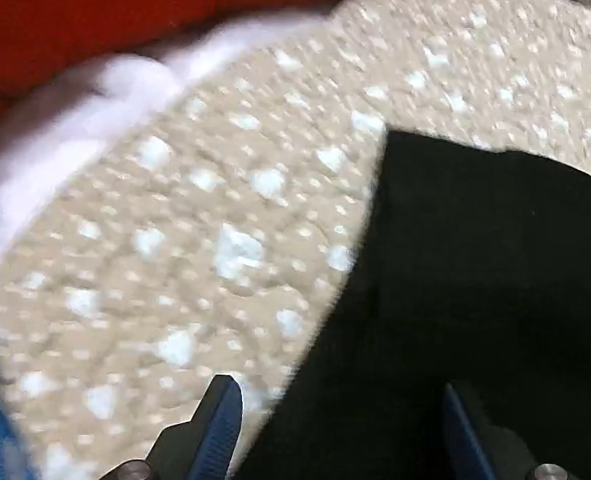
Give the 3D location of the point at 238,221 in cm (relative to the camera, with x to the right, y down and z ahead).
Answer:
(-2.0, -0.7, 15.8)

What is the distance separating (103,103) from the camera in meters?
0.210

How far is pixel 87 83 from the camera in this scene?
0.216 m

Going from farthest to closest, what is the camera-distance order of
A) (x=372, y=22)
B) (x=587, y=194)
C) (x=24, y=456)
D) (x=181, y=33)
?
(x=372, y=22) > (x=181, y=33) > (x=587, y=194) > (x=24, y=456)

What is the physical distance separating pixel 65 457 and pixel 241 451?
0.056 meters

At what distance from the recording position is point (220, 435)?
96mm

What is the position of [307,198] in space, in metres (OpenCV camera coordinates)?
(0.004, -0.015, 0.164)

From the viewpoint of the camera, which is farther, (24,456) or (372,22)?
(372,22)

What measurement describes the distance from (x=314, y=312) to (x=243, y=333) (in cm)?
2.3

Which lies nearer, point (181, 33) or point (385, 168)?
point (385, 168)

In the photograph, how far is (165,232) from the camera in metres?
0.155

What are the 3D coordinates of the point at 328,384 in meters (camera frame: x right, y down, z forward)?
(0.009, 0.042, 0.126)

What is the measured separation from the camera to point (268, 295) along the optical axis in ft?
0.474

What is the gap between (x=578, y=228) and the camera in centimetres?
16.2

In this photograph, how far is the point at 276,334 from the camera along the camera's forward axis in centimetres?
13.8

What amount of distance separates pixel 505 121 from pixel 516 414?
163mm

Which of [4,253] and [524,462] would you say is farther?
[4,253]

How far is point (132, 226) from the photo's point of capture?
0.513 ft

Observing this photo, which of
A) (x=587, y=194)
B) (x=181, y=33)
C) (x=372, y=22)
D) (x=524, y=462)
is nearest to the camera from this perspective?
(x=524, y=462)

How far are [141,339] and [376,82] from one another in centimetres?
17.1

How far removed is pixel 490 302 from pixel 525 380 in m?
0.029

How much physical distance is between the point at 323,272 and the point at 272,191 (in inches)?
1.44

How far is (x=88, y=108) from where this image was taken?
21.2cm
